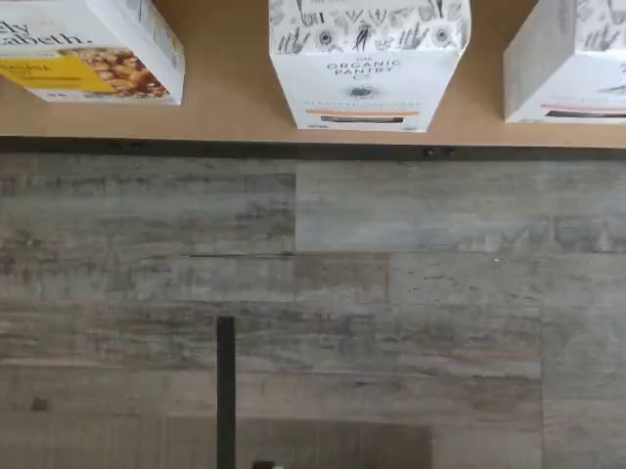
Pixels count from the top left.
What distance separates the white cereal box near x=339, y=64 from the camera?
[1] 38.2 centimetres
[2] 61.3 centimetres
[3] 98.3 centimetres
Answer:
1
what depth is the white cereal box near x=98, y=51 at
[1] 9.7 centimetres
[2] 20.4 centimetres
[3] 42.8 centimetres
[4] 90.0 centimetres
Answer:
3
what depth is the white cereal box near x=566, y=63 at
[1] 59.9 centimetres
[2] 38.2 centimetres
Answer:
2
